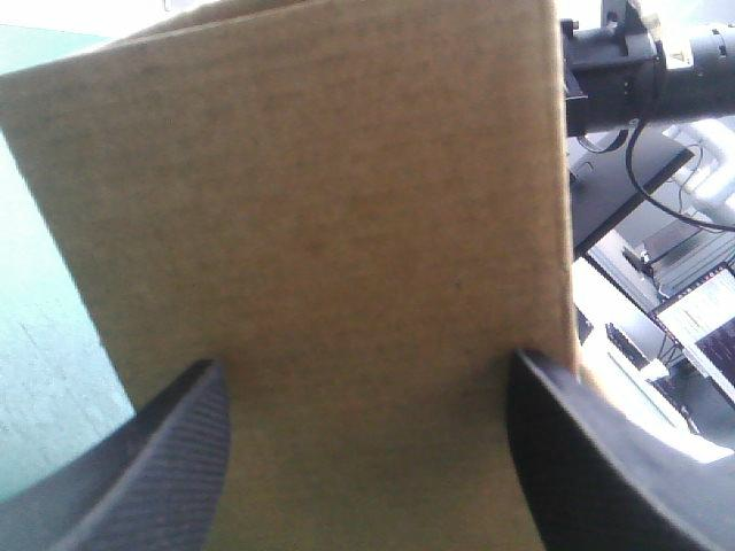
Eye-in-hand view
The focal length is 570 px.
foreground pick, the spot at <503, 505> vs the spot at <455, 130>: The spot at <455, 130>
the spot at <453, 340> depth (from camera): 0.120m
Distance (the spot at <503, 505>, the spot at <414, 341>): 0.048m
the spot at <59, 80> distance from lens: 0.106m
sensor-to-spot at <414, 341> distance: 0.120m
